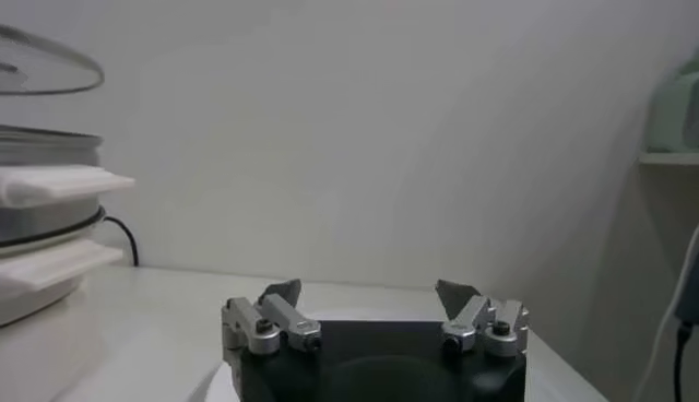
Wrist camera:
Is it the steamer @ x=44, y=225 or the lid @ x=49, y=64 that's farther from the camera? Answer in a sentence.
The lid is further away.
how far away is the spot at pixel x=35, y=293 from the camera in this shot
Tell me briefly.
Estimated at 27 cm.
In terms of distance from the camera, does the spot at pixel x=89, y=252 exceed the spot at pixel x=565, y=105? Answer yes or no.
No.
